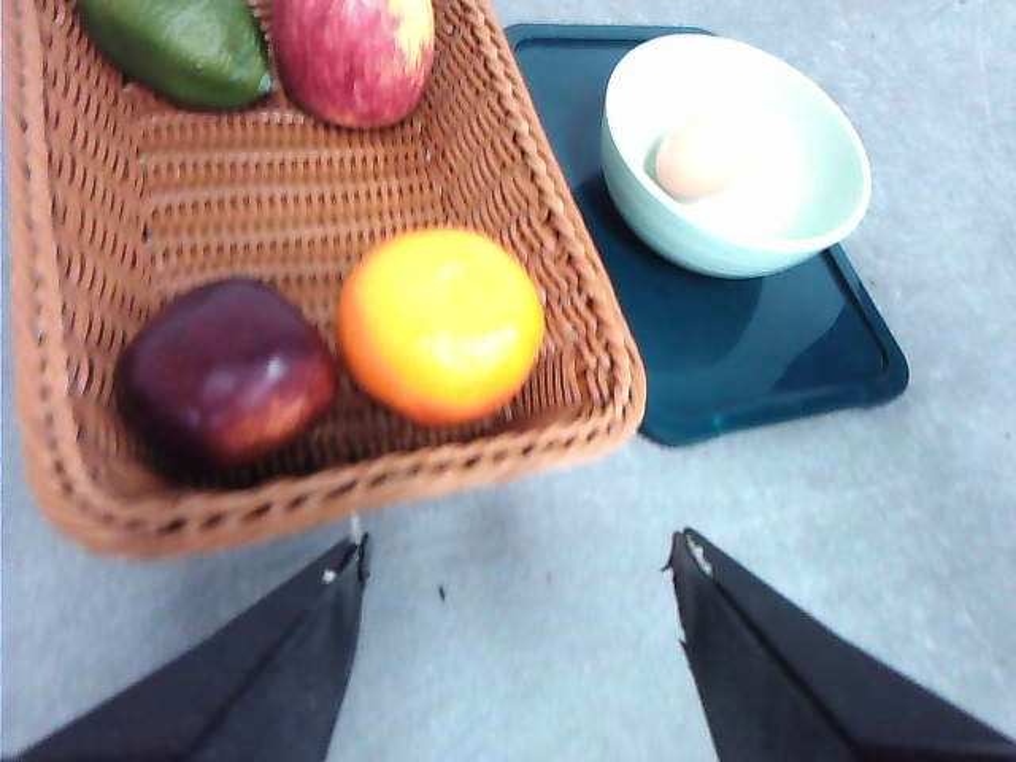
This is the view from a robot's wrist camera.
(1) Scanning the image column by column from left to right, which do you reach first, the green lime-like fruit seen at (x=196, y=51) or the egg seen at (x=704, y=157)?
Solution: the green lime-like fruit
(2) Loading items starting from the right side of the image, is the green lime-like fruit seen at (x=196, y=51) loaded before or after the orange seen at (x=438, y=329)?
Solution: after
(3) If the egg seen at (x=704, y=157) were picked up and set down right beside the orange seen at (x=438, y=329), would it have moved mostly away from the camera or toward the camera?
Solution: toward the camera
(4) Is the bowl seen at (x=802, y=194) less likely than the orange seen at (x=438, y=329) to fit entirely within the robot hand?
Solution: yes
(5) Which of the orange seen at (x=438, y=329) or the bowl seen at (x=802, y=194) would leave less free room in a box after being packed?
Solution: the bowl
